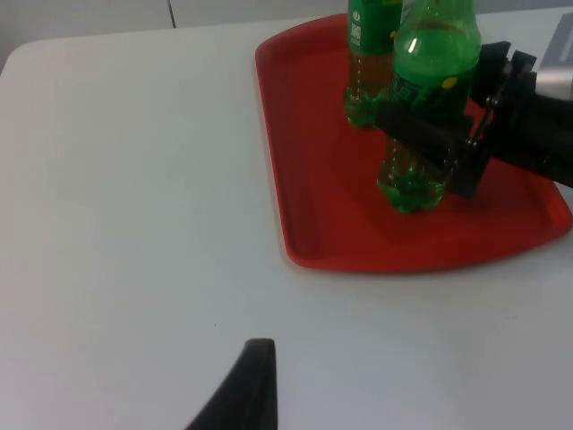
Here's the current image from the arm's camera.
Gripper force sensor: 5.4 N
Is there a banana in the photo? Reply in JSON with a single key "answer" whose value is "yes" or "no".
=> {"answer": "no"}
Work out how far the bottle @ (430, 73) is from the camera's viewpoint. Give it in centimeters.
=> 39 cm.
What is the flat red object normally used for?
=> Holding or carrying things
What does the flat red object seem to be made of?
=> Plastic
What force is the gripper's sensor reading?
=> 5.4 N
